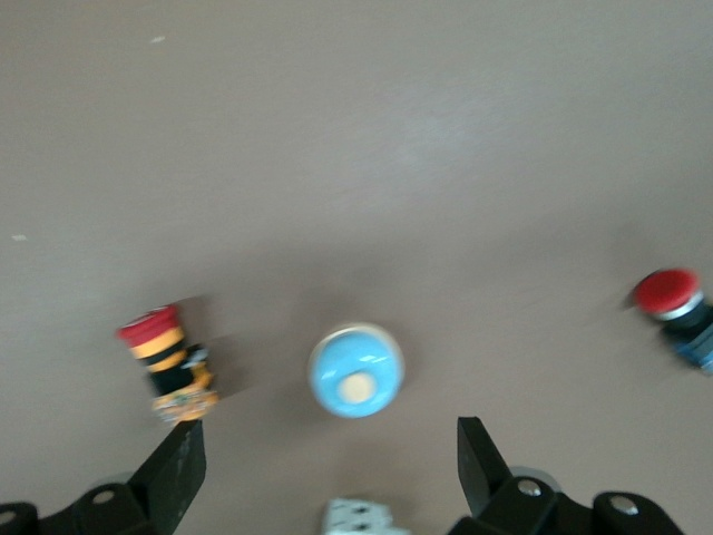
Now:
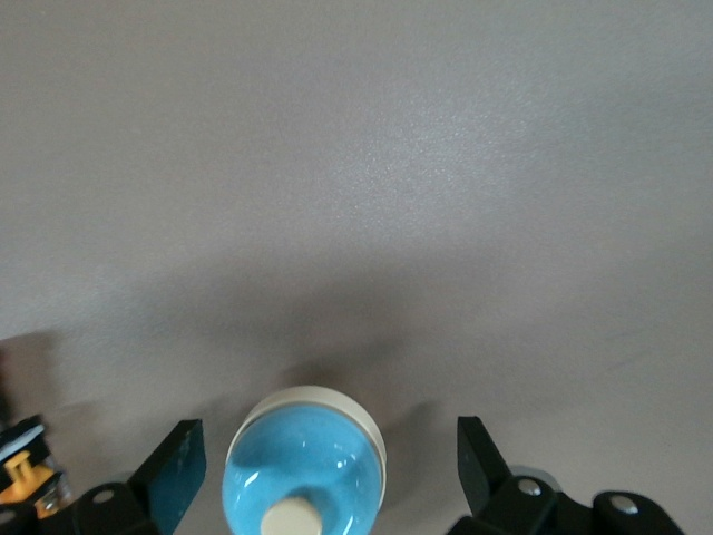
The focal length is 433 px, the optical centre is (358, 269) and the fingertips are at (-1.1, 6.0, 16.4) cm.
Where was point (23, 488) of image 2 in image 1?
[201, 381]
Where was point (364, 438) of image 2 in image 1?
[388, 348]
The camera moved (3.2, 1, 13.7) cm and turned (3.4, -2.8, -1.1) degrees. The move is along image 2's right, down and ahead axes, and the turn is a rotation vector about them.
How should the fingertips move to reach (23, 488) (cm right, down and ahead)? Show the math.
In image 1: (201, 381)
Lens distortion: small
With the camera's turn undone = (201, 381) rotated by (-3.4, 2.8, 1.1) degrees = (220, 404)
Parallax in x = 220 − 23 = 197 px
Pixels from centre = 220 − 358 = -138 px
Depth = (focal length × move right − pixels from centre × move ahead) / parallax = (433 × 3.2 − (-138) × 13.7) / 197 = (1385.6 − (-1890.6)) / 197 = 3276.2 / 197 = 16.6 cm
Right of the camera ≈ -13.0 cm
Down from the camera ≈ 8.5 cm
From the fingertips = (right, down, depth) − fingertips = (-13.0, 8.5, 16.6) − (-1.1, 6.0, 16.4) = (-11.9, 2.5, 0.2) cm
Between the fingers? no
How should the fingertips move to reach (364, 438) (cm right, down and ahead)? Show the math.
In image 1: (388, 348)
Lens distortion: small
With the camera's turn undone = (388, 348) rotated by (-3.4, 2.8, 1.1) degrees = (408, 376)
Parallax in y = 376 − 438 = -62 px
Pixels from centre = 376 − 269 = 107 px
Depth = (focal length × move down − pixels from centre × move ahead) / parallax = (433 × 1 − 107 × 13.7) / (-62) = (433 − 1465.9) / (-62) = -1032.9 / (-62) = 16.7 cm
Right of the camera = (x − centre x) × depth / focal length = (364 − 358) × 16.7 / 433 = 0.2 cm
Down from the camera = (y − centre y) × depth / focal length = (438 − 269) × 16.7 / 433 = 6.5 cm
From the fingertips = (right, down, depth) − fingertips = (0.2, 6.5, 16.7) − (-1.1, 6.0, 16.4) = (1.3, 0.5, 0.3) cm
Between the fingers? yes
